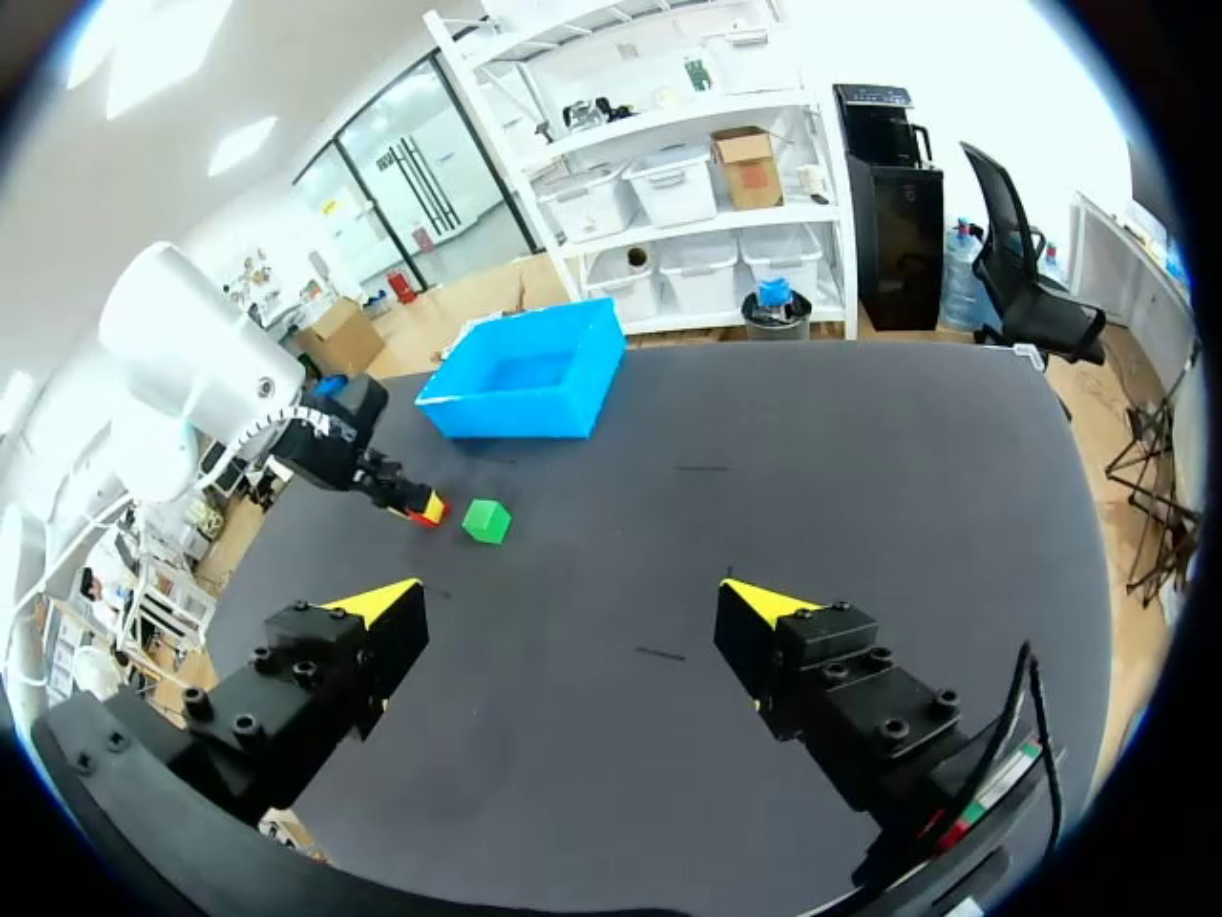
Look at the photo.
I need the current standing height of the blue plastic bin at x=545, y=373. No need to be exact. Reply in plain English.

The blue plastic bin at x=545, y=373 stands 7 cm high.

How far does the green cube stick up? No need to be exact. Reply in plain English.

The green cube rises 3 cm from the table.

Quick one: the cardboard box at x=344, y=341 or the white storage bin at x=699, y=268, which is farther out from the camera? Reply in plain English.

From the camera's viewpoint, the farther of the white storage bin at x=699, y=268 and the cardboard box at x=344, y=341 is the cardboard box.

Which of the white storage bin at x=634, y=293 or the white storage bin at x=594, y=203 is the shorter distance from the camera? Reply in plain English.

Of the white storage bin at x=594, y=203 and the white storage bin at x=634, y=293, the one nearer the lens is the white storage bin at x=594, y=203.

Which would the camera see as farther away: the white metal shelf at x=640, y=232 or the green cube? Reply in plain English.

Of the white metal shelf at x=640, y=232 and the green cube, the more remote from the camera is the white metal shelf.

